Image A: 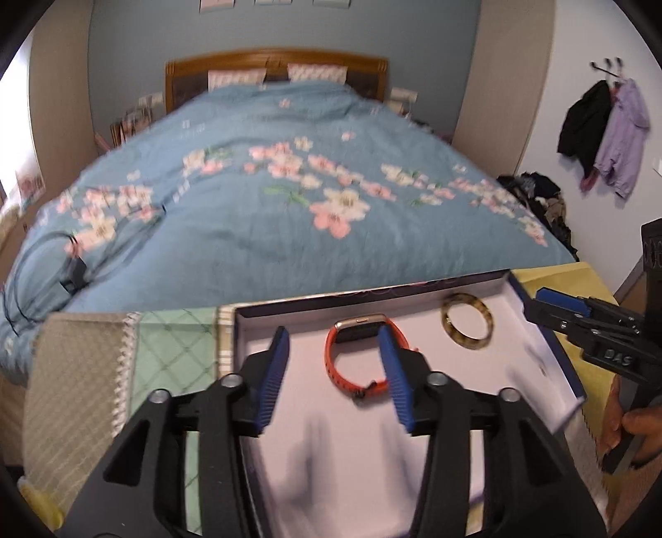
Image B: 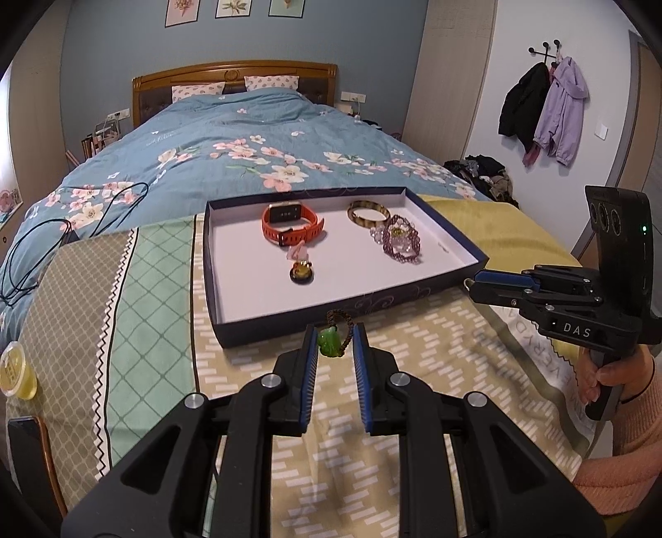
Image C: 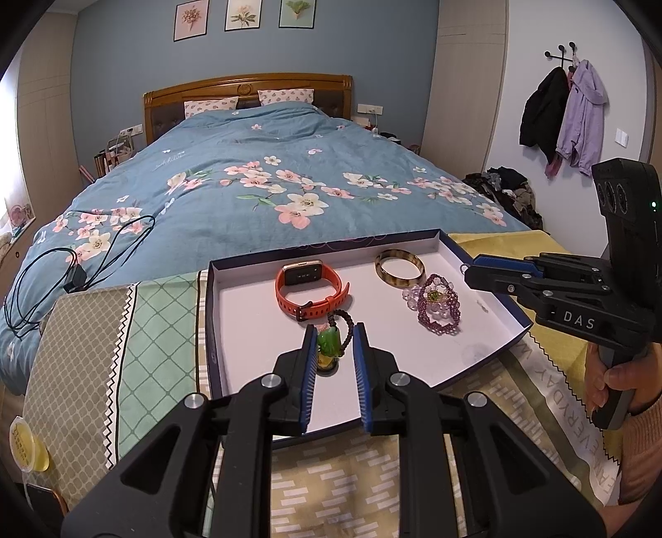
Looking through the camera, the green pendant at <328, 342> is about 12.2 cm away.
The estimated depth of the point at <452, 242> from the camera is 31.6 cm.
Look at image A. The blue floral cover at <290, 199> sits 43.0 cm from the camera.
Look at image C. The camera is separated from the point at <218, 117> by 143.2 cm.
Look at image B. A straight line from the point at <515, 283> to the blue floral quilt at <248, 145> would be 80.6 cm long.
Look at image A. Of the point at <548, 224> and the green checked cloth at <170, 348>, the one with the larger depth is the point at <548, 224>.
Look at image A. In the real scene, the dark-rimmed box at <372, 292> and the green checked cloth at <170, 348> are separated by 17.7 cm, point to point.
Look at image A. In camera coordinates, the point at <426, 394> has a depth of 7.1 cm.
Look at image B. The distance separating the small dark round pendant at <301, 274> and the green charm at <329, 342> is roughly 12.6 cm.
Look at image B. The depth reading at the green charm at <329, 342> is 11.7 cm.
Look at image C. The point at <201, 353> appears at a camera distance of 19.4 cm.
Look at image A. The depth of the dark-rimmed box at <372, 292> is 20.5 cm.
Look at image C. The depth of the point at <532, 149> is 120.9 cm.
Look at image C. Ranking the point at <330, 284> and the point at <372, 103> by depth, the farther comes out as the point at <372, 103>.
